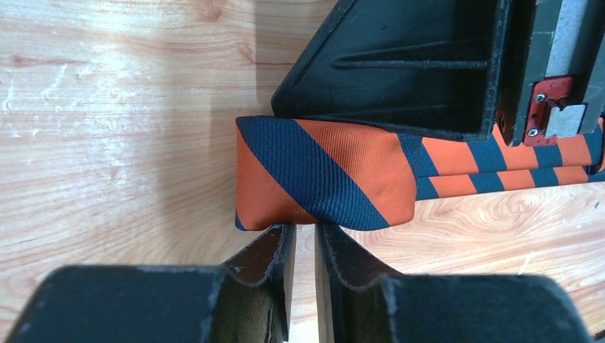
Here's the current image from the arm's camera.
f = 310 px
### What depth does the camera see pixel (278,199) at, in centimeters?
Roughly 11.6 centimeters from the viewpoint.

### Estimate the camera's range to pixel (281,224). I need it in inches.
Looks like 4.5 inches.

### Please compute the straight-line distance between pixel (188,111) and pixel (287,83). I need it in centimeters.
About 4.3 centimeters apart.

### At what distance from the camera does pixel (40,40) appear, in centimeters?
The camera is 10.2 centimeters from pixel (40,40).

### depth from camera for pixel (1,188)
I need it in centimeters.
Somewhere near 10.7 centimeters.

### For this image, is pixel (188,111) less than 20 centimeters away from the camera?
yes

